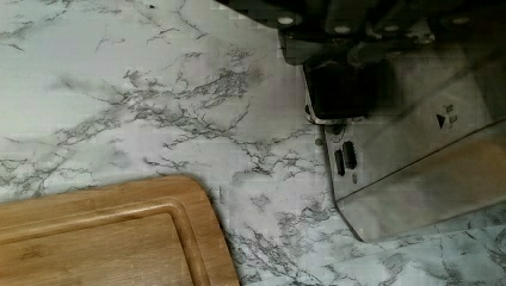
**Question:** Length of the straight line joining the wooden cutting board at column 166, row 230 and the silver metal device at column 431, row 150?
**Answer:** 159 mm

